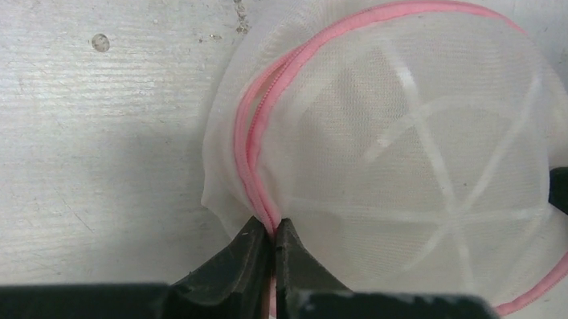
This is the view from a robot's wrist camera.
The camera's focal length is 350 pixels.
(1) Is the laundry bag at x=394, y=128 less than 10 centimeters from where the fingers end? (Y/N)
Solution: Y
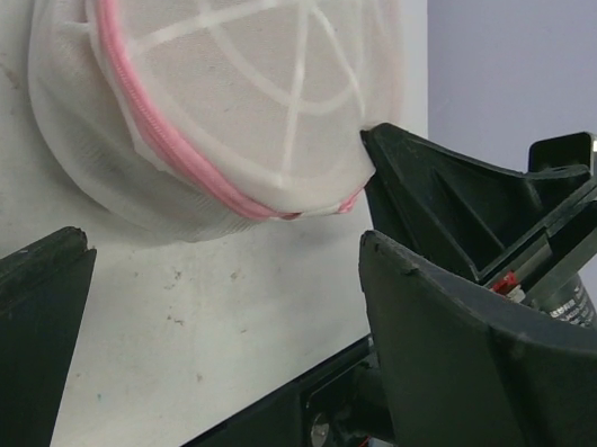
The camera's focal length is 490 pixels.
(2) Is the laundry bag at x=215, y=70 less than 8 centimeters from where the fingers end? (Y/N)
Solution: Y
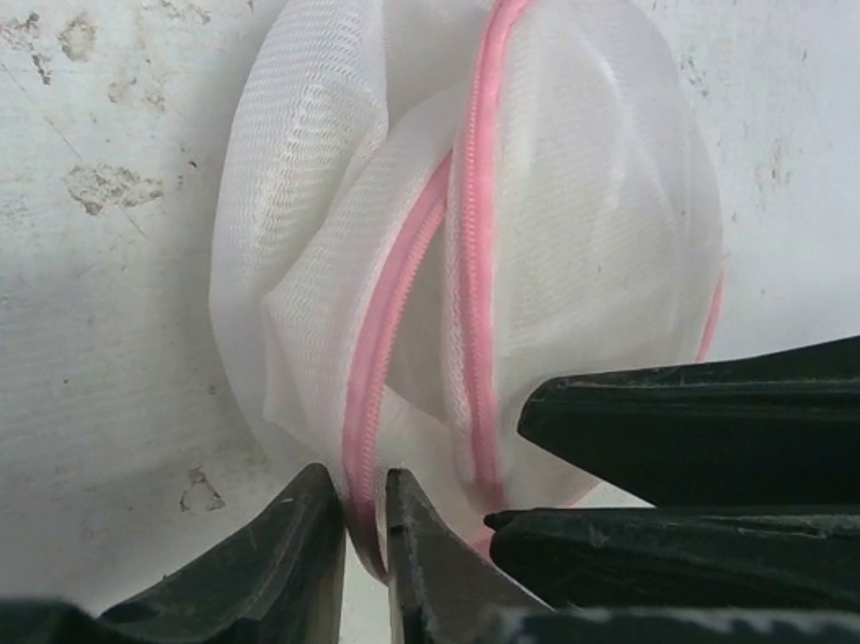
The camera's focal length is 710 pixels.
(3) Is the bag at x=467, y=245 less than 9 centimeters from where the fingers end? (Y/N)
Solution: Y
